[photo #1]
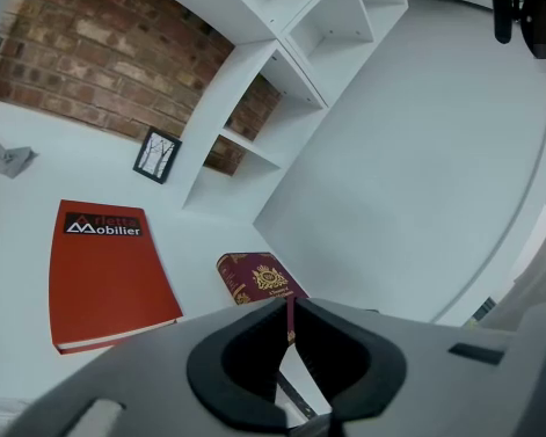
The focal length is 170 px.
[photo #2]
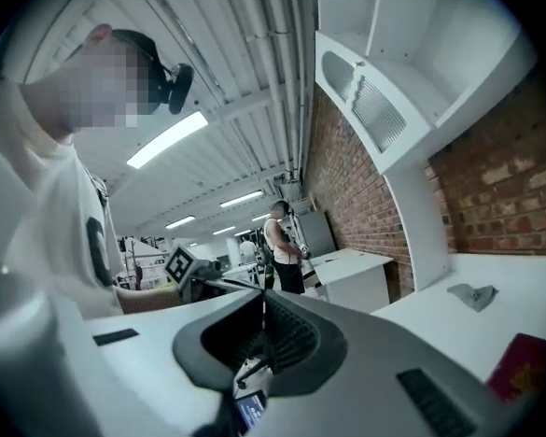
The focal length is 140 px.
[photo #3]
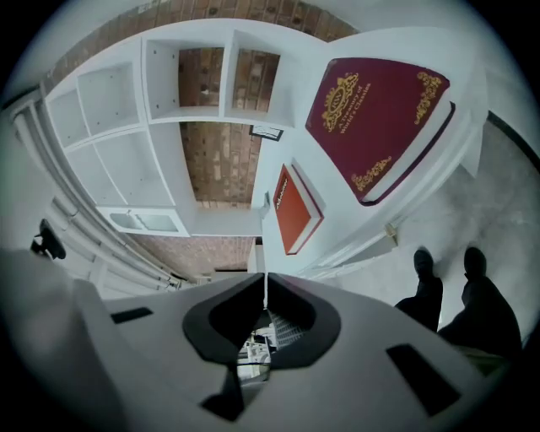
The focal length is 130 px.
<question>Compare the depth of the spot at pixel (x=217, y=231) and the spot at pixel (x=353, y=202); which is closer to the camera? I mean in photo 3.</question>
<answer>The spot at pixel (x=353, y=202).</answer>
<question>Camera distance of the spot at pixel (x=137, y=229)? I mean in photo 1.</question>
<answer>29.5 centimetres.</answer>
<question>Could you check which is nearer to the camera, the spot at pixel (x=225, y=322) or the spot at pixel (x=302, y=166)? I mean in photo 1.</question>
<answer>The spot at pixel (x=225, y=322).</answer>
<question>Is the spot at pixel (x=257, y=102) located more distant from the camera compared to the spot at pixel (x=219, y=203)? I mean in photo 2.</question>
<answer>Nope.</answer>
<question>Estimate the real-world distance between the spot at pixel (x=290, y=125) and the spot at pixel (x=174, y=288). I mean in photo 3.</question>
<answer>389.6 centimetres.</answer>
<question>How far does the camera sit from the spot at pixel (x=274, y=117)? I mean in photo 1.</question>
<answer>65.2 centimetres.</answer>
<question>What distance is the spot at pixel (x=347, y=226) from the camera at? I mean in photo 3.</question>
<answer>20.2 centimetres.</answer>
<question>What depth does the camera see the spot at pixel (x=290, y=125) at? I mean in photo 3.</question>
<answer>38.5 centimetres.</answer>
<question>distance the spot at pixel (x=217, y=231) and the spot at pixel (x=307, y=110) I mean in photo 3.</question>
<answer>85.1 centimetres.</answer>
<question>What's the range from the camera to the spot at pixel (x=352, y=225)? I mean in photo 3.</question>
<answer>19.1 centimetres.</answer>
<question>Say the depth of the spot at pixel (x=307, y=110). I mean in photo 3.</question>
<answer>30.5 centimetres.</answer>
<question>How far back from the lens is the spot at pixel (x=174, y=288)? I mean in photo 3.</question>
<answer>251.8 centimetres.</answer>
